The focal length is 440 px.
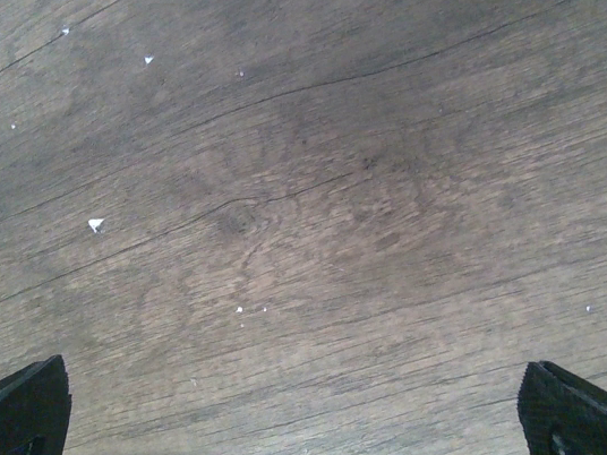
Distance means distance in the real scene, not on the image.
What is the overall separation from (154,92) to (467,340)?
18.4 centimetres

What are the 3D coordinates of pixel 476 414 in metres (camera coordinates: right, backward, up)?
(0.069, -0.175, -0.075)

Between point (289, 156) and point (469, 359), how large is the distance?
115mm

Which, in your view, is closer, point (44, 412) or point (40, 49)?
point (44, 412)

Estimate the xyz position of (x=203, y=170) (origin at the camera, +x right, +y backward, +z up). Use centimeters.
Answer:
(-4.7, -20.9, 2.7)

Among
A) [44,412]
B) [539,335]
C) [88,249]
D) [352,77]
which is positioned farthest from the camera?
[88,249]

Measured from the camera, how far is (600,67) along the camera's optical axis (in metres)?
0.176

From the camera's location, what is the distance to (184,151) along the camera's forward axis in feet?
0.696

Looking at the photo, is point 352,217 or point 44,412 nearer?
point 44,412

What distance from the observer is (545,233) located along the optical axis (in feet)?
0.575

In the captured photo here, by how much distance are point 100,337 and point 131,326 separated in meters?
0.018

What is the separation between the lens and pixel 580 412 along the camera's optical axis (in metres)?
0.070

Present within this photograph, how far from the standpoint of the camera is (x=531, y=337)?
0.173m

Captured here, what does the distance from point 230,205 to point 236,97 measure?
5.1 cm

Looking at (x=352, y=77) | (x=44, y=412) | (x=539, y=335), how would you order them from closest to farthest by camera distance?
(x=44, y=412)
(x=539, y=335)
(x=352, y=77)

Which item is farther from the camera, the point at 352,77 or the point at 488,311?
the point at 352,77

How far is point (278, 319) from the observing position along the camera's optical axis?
0.195 meters

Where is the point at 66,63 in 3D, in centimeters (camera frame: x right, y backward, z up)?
(-12.5, -23.1, 8.6)

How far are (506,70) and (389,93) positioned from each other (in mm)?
49

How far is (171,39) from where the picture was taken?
21.9 cm

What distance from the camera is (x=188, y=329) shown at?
8.03 inches

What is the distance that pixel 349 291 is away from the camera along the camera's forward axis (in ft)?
0.623

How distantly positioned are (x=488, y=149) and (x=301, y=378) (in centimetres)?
12.5
